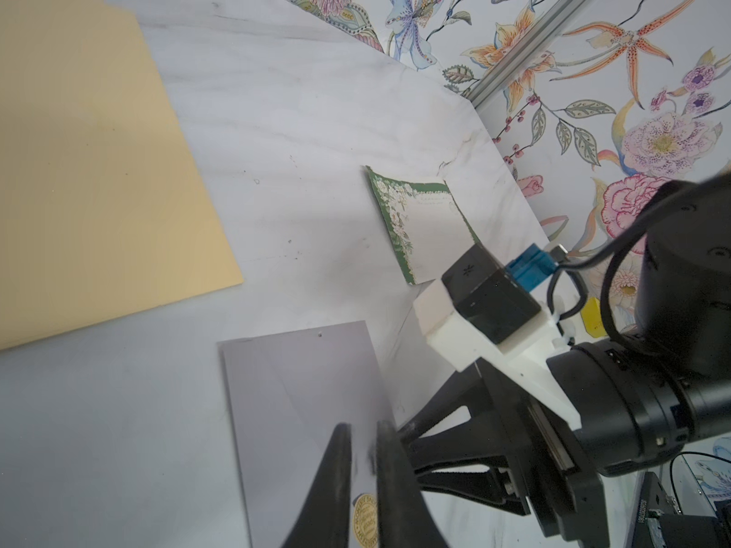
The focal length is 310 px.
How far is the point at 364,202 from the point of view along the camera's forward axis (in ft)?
1.025

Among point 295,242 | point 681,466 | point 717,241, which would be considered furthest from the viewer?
point 681,466

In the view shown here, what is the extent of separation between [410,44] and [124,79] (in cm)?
55.2

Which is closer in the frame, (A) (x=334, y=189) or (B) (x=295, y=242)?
(B) (x=295, y=242)

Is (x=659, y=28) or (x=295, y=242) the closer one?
(x=295, y=242)

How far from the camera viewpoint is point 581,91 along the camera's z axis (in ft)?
2.084

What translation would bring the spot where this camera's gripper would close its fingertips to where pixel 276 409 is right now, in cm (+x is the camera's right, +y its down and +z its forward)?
(-5.2, 2.5, 8.3)

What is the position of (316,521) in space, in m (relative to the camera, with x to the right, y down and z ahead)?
(-0.010, 0.046, 0.062)

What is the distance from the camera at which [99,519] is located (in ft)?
0.405

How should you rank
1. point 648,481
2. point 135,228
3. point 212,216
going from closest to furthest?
point 135,228 → point 212,216 → point 648,481

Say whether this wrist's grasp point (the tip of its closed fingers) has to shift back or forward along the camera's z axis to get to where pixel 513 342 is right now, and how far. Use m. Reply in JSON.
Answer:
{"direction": "forward", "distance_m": 0.026}

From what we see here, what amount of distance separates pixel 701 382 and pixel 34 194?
1.059ft

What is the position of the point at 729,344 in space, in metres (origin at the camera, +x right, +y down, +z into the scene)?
(0.139, 0.025, 0.118)

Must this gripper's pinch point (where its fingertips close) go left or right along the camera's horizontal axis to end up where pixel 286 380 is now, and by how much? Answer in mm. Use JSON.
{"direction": "left", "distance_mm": 49}

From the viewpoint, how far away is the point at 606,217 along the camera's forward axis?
627 millimetres

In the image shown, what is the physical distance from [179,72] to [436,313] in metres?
0.263

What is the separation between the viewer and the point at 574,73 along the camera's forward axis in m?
0.640

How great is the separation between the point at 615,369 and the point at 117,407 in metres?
0.238

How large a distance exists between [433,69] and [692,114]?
474 millimetres

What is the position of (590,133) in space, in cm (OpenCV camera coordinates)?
(46.9, -27.6, 63.1)

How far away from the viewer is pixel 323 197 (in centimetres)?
27.9

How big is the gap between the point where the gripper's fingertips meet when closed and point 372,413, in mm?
129

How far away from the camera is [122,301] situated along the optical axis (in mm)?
155

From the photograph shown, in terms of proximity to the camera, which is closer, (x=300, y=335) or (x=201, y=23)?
(x=300, y=335)

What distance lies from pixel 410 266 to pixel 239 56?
251 mm

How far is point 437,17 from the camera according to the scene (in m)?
0.567

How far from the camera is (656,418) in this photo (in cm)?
14.3
